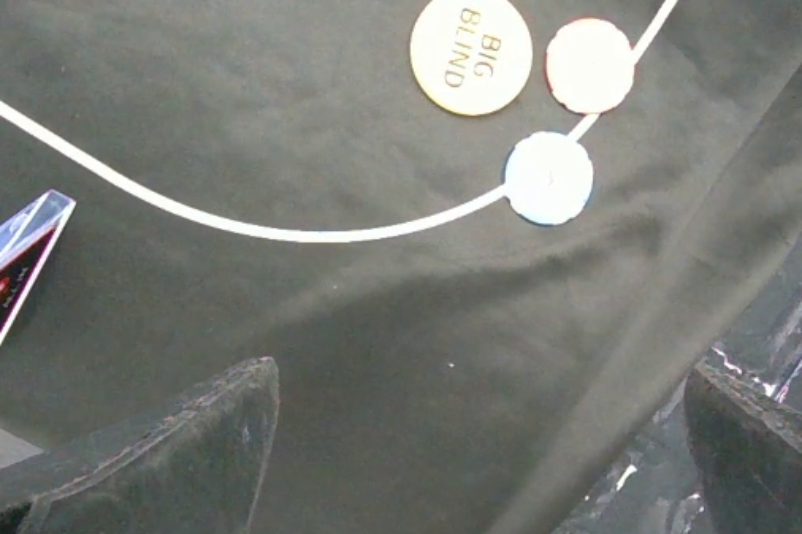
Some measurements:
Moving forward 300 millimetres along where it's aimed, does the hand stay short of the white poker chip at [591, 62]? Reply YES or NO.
NO
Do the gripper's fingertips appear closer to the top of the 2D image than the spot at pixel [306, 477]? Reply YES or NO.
YES.
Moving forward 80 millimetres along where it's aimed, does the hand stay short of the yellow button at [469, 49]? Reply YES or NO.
YES
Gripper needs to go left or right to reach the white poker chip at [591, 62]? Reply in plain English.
The lateral correction needed for the white poker chip at [591, 62] is to the right.
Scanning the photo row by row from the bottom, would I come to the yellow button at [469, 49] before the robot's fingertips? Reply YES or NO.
NO.
